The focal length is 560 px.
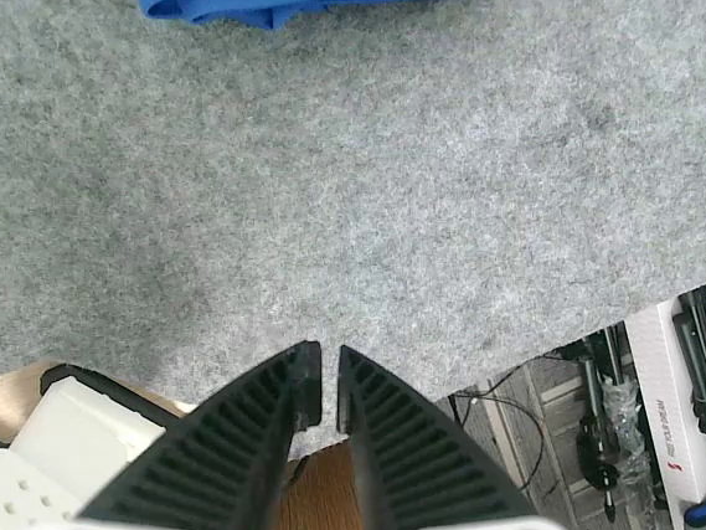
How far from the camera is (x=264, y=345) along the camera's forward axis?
0.254 meters

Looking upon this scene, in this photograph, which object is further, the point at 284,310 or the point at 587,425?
the point at 587,425

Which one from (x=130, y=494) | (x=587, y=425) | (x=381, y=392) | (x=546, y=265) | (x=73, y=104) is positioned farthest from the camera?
(x=587, y=425)

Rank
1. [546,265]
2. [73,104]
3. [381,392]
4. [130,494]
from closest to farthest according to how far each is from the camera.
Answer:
[130,494] < [381,392] < [73,104] < [546,265]

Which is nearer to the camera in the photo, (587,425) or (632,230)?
(632,230)

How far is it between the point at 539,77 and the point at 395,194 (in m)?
0.079

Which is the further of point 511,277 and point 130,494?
point 511,277

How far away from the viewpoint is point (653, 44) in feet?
0.819

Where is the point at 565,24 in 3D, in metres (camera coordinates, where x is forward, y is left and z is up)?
(0.240, -0.089, 0.102)

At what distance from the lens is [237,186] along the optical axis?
0.760ft

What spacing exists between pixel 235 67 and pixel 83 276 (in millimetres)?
105

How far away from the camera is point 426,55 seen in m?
0.232

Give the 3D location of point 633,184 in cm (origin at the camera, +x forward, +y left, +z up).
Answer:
(26.6, -13.1, 3.8)

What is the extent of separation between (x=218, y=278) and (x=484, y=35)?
0.151 metres

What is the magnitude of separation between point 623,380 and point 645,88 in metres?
0.943

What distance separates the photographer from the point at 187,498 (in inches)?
3.30

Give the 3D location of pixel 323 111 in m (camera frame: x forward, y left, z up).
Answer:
(0.230, 0.012, 0.063)

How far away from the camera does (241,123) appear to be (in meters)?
0.225

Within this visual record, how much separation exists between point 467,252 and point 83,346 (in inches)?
6.82

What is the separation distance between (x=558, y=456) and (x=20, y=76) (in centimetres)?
121.3

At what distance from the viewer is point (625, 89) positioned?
253 millimetres

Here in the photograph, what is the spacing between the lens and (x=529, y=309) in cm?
27.5

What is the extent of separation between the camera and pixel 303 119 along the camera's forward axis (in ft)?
0.752
